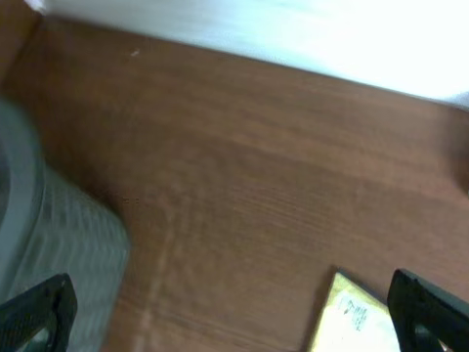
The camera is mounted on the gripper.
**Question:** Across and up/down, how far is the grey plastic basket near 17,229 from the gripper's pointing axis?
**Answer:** left 13 centimetres and down 4 centimetres

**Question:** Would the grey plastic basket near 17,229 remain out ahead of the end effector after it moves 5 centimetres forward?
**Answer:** yes

